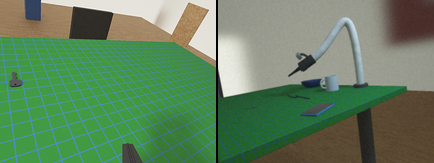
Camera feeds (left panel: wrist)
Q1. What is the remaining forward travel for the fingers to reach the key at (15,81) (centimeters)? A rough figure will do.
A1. 20 cm

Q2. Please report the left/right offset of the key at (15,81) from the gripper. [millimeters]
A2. left by 194 mm

